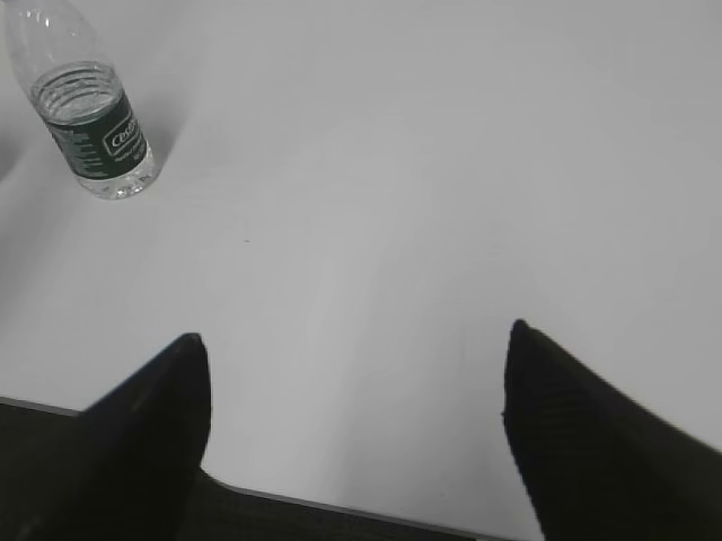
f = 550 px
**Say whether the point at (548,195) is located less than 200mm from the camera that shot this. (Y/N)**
N

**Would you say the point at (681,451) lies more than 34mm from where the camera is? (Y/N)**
Y

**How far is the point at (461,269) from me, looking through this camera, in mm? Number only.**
390

